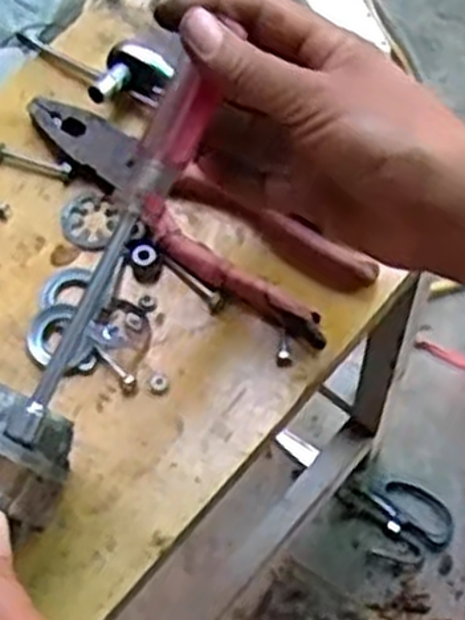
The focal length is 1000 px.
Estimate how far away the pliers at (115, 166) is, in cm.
49.3
